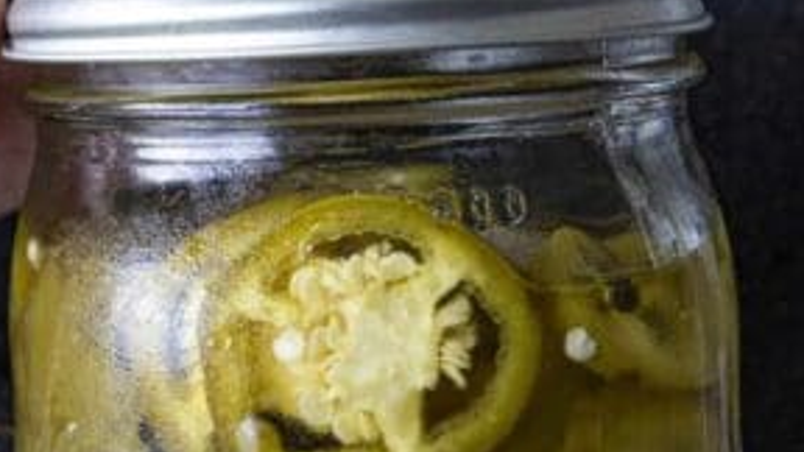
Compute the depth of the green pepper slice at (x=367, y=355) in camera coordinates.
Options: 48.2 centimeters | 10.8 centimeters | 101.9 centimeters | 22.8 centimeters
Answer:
48.2 centimeters
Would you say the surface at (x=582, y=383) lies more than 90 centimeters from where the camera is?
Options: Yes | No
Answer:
No
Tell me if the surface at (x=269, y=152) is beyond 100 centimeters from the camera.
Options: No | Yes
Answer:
No
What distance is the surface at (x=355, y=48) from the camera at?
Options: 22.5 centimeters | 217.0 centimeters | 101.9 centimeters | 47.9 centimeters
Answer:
47.9 centimeters
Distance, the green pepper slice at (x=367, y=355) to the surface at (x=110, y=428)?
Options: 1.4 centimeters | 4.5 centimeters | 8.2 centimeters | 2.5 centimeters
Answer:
4.5 centimeters
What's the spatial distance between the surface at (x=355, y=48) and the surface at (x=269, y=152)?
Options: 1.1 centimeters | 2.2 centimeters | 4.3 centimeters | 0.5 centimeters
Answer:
2.2 centimeters
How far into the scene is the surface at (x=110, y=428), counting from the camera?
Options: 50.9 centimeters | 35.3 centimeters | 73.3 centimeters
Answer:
50.9 centimeters
